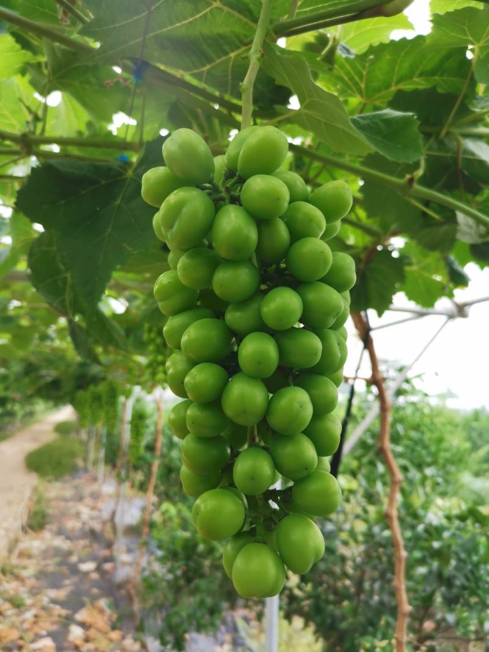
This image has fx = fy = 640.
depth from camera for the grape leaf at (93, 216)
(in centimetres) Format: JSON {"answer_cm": 41.1}
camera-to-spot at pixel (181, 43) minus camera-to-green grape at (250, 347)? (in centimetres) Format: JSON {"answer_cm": 9.1}
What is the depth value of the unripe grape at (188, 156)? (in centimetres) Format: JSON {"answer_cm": 28.3}
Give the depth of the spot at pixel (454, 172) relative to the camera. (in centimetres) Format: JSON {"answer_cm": 45.1}
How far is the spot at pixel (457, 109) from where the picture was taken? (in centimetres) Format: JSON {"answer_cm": 42.2}
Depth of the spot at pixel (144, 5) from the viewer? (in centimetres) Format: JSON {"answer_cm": 34.1}
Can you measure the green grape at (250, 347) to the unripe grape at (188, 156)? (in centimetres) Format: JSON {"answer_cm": 8.9}
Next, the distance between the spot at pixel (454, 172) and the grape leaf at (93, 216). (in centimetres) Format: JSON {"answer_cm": 25.2}
